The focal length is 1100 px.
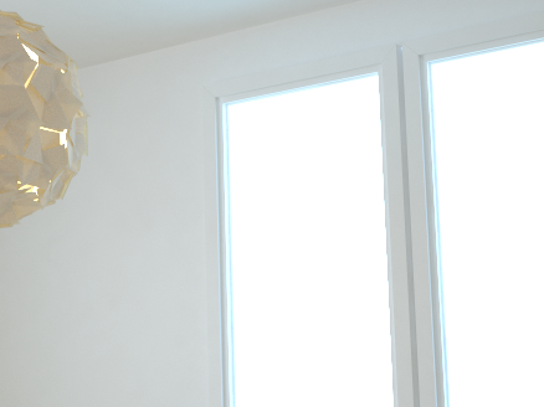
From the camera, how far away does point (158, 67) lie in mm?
4988

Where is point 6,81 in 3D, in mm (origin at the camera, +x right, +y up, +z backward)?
(-674, 310, -2818)

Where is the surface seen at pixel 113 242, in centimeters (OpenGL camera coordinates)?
(-72, -18, -499)

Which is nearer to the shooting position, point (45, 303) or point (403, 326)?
point (403, 326)

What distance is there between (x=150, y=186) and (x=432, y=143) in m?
1.36

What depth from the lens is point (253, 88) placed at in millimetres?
4631

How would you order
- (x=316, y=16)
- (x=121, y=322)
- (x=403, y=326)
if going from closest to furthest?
(x=403, y=326) < (x=316, y=16) < (x=121, y=322)

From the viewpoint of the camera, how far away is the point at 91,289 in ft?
16.5

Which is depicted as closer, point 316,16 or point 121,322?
point 316,16

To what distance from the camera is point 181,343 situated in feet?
15.4

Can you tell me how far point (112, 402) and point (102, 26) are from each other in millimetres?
1641

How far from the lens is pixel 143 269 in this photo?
487 centimetres

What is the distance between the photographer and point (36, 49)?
116 inches

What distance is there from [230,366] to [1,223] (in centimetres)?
171

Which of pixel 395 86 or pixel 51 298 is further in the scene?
pixel 51 298

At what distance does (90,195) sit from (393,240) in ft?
5.26

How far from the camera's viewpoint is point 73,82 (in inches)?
121

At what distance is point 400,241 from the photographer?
4168 millimetres

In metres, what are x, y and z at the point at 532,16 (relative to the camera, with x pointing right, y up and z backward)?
(0.95, 0.68, -4.01)

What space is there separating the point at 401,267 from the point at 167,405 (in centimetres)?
126

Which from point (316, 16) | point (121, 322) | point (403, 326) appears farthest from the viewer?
point (121, 322)

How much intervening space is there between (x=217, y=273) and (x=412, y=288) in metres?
0.88

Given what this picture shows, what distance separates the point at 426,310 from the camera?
4.07 meters
